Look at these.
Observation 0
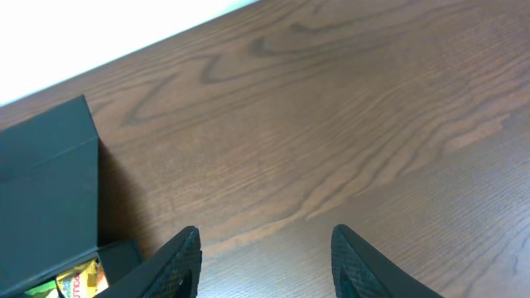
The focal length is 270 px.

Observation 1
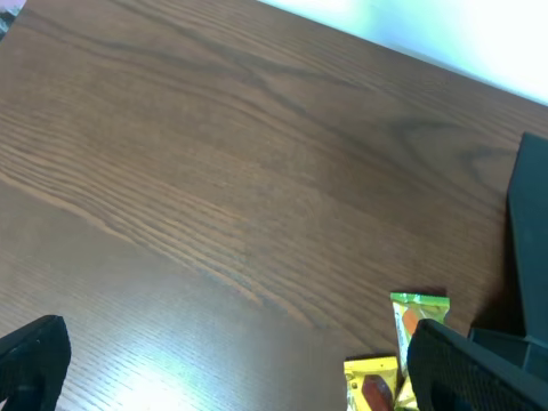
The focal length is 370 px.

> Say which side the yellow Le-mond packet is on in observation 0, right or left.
left
